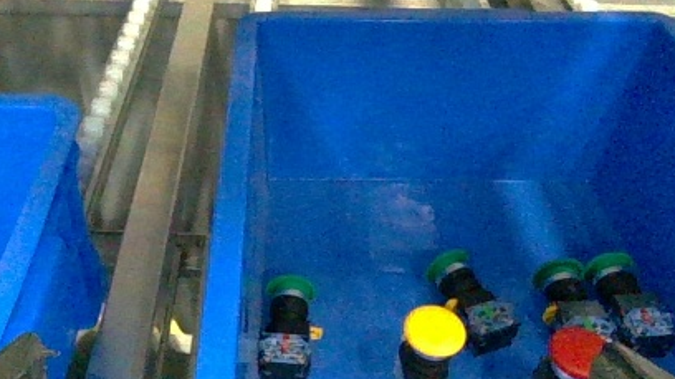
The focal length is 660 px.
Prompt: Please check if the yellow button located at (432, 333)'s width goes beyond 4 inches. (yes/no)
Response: No.

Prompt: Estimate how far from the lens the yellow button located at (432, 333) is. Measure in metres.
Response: 0.415 metres.

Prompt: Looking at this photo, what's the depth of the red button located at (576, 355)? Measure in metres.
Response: 0.397 metres.

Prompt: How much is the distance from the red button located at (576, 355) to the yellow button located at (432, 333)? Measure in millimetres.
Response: 85 millimetres.

